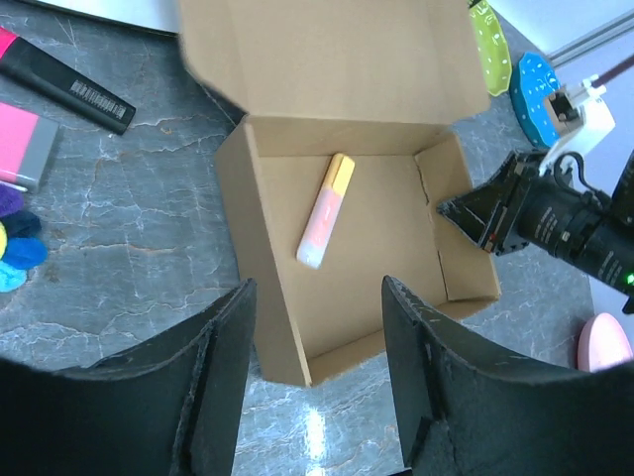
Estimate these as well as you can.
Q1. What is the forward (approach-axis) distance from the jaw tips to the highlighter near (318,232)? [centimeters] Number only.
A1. 14.0

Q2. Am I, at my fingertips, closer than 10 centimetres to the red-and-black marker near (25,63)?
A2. no

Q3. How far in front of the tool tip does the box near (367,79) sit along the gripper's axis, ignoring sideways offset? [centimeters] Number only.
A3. 24.7

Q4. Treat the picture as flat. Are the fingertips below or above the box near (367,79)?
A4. below

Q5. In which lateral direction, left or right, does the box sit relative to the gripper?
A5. right

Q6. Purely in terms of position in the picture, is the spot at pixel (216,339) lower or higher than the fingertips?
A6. lower

